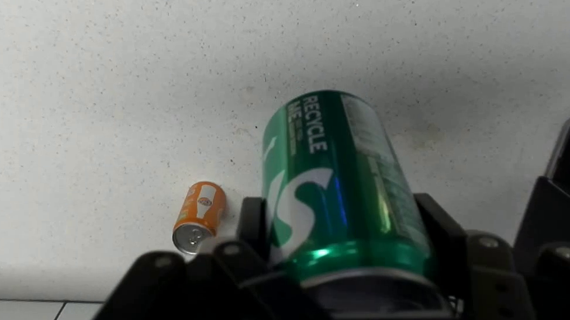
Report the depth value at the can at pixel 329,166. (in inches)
approx. 5.4 in
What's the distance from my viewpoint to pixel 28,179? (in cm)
approx. 61.3 cm
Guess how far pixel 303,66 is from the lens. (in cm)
approx. 53.0 cm
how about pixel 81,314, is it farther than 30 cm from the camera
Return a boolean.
true
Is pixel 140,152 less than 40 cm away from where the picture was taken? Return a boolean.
false
